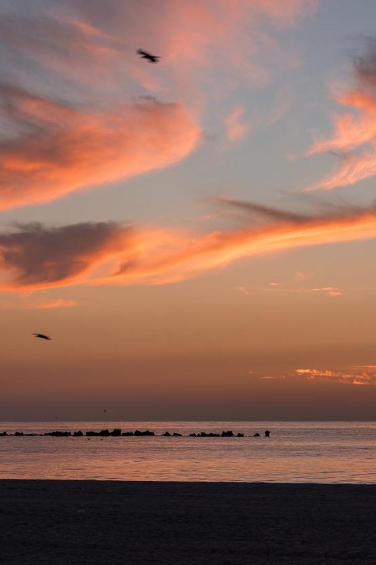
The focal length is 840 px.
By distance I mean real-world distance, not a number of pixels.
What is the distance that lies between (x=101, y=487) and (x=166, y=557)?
673 inches

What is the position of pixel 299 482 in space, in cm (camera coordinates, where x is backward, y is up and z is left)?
(-3956, -929, -522)

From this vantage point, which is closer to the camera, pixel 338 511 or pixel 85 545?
pixel 85 545

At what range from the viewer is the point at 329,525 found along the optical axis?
22059 millimetres

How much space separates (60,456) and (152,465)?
1700cm

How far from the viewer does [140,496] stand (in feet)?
98.5

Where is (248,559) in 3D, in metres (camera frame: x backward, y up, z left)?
(-17.11, -5.52, -1.21)

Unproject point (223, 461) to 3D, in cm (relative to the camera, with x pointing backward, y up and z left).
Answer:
(-6341, -1334, -265)

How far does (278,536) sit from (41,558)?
5.80 m

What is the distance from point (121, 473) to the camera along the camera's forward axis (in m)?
47.1

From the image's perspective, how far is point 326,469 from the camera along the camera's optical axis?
50500 mm

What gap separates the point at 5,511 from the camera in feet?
82.8

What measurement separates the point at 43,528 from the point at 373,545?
8320 mm

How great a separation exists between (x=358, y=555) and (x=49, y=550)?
6.52 metres

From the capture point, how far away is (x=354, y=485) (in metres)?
35.4

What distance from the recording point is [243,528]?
70.5ft

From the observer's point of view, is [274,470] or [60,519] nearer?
[60,519]

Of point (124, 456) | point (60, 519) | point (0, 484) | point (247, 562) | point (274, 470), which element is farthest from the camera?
point (124, 456)

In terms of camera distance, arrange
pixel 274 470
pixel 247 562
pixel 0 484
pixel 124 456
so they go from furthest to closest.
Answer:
pixel 124 456
pixel 274 470
pixel 0 484
pixel 247 562

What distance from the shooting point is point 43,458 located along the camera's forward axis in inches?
2735

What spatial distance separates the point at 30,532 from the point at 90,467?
33.7 metres

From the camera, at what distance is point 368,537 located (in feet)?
65.3

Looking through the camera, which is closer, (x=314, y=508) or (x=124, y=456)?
(x=314, y=508)
